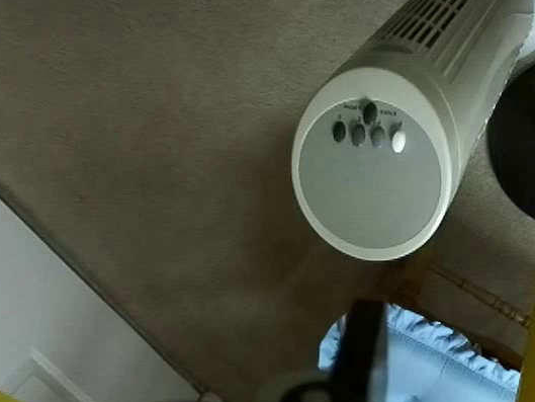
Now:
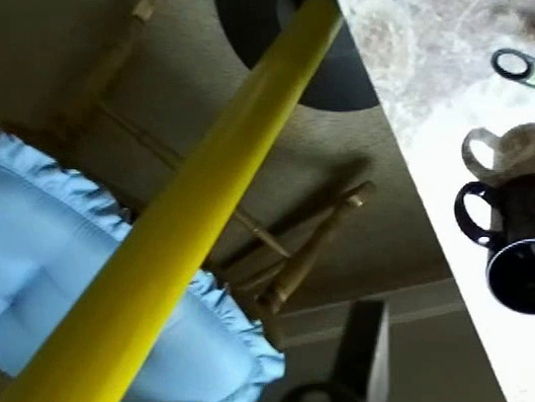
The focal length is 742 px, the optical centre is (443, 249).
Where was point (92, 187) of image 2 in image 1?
[449, 332]
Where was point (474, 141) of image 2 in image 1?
out of view
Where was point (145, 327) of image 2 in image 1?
out of view
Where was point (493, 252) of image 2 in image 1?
out of view
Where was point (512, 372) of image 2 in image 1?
out of view
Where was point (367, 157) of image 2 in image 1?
out of view
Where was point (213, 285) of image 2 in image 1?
out of view
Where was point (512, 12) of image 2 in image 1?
out of view
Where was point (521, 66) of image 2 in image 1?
out of view
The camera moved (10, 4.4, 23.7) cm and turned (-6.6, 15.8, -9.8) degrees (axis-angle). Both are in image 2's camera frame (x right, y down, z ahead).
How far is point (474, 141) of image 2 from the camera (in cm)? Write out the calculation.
Same point in image 1: out of view, so can't triangulate
Depth ≈ 64.1 cm
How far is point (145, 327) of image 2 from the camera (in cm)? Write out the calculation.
Same point in image 1: out of view, so can't triangulate
Depth ≈ 54.6 cm
